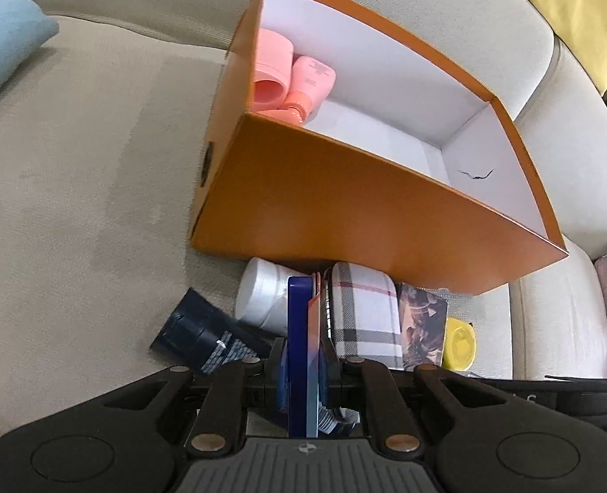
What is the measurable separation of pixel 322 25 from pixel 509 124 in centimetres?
22.9

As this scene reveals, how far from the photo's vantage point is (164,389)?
76 millimetres

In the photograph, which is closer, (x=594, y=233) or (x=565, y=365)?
(x=565, y=365)

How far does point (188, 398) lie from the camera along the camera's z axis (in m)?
0.081

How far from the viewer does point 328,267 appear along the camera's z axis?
24.8 centimetres

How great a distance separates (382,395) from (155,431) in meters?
0.056

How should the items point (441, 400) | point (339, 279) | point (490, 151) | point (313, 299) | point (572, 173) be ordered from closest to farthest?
point (441, 400), point (313, 299), point (339, 279), point (490, 151), point (572, 173)

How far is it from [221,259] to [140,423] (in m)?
0.182

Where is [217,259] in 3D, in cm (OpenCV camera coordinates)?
(-6.4, 0.9, 23.7)

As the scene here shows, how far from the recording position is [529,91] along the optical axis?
37.7cm

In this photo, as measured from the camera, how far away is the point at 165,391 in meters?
0.075

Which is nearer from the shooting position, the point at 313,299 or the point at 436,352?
the point at 313,299

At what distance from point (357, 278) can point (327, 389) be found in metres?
0.149

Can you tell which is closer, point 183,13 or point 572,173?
point 183,13

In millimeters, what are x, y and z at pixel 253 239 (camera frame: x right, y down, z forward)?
(-32, -5, 211)

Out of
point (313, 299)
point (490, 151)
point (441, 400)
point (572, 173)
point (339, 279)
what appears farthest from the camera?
point (572, 173)

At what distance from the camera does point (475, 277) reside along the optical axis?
0.278 meters

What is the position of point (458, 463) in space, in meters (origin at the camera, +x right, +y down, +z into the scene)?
(0.029, 0.040, 0.046)

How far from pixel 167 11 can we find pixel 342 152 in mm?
320

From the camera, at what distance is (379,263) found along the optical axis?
0.808ft

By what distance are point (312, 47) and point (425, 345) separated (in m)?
0.310

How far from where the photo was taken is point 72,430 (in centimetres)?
5.1

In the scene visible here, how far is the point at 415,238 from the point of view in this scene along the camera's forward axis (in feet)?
0.693
